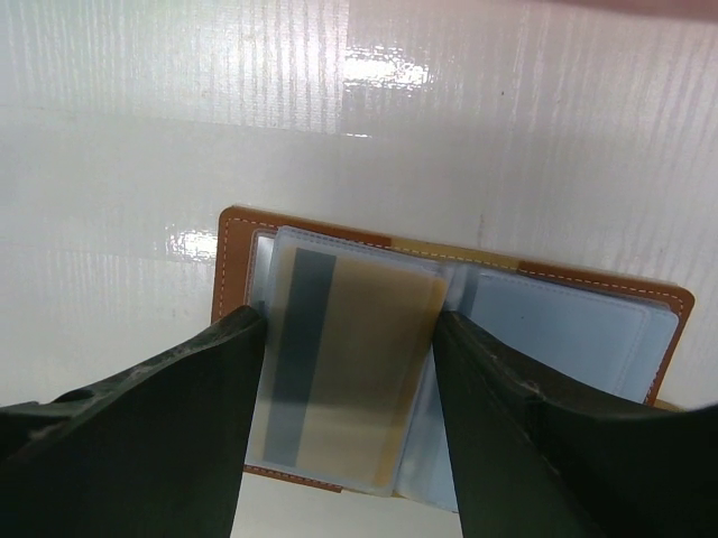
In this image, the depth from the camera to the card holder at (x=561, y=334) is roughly 5.7 in.
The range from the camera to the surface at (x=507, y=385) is 3.3 in.
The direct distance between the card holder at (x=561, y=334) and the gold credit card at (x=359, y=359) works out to 2.6 in.
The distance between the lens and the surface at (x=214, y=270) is 6.1 in.
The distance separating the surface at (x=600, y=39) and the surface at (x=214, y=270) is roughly 5.6 in.
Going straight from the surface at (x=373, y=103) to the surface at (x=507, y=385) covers 3.7 in.
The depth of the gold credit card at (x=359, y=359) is 5.8 in.
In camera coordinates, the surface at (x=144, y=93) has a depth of 5.5 in.
